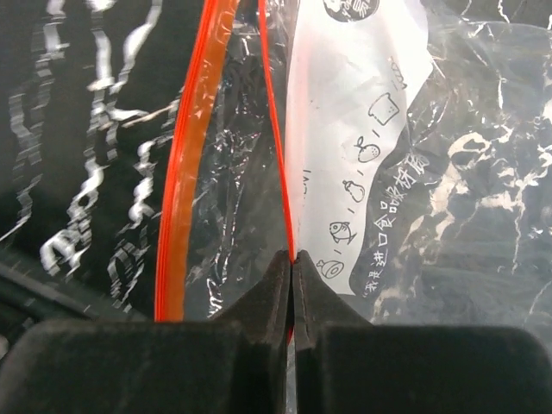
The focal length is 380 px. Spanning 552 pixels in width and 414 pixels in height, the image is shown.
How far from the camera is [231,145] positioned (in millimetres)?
219

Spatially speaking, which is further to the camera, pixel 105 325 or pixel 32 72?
pixel 32 72

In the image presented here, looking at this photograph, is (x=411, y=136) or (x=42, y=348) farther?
(x=411, y=136)

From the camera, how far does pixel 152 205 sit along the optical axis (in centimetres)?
24.3

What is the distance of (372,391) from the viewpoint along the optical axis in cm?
3.0

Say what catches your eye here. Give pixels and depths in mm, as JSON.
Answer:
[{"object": "orange-red zipper", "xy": [277, 147], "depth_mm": 213}]

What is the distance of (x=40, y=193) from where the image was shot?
25.3 cm

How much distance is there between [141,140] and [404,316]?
0.199 meters

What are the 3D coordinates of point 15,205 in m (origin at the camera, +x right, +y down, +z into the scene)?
(-0.176, -0.001, 0.260)

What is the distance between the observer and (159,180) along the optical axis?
0.237m

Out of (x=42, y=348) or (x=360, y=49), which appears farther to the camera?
(x=360, y=49)

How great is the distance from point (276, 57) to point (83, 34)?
0.112m

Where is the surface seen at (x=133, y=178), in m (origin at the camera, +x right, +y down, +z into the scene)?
(-0.089, -0.018, 0.240)

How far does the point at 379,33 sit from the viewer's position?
0.186 m

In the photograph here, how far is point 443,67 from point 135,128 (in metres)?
0.178

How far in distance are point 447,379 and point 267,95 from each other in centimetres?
19.3

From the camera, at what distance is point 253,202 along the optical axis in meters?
0.229

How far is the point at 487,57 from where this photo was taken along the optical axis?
18.7 cm
